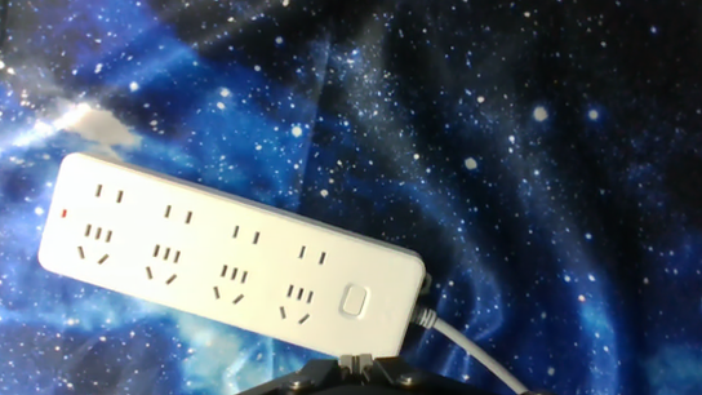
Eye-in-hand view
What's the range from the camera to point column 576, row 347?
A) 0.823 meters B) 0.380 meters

B)

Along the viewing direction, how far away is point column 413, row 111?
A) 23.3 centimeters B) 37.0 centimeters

B)

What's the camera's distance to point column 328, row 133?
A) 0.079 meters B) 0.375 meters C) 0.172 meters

B)

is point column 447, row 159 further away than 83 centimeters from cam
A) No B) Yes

A)

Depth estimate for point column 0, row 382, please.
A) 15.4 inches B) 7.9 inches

A)

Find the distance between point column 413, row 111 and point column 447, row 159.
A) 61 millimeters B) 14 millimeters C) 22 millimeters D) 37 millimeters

D)

